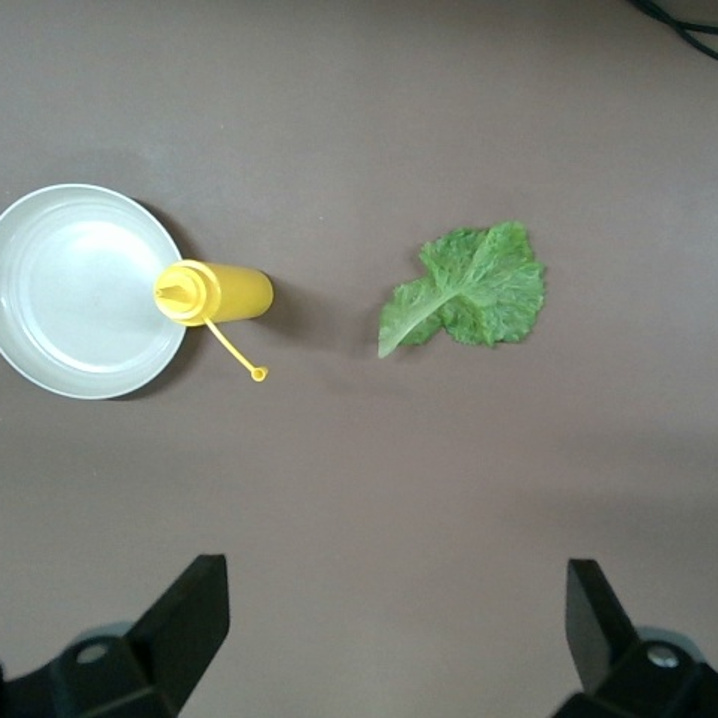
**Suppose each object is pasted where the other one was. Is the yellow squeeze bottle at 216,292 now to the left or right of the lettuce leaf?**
Right.

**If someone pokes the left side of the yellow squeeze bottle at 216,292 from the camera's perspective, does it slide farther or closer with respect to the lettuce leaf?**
Closer.

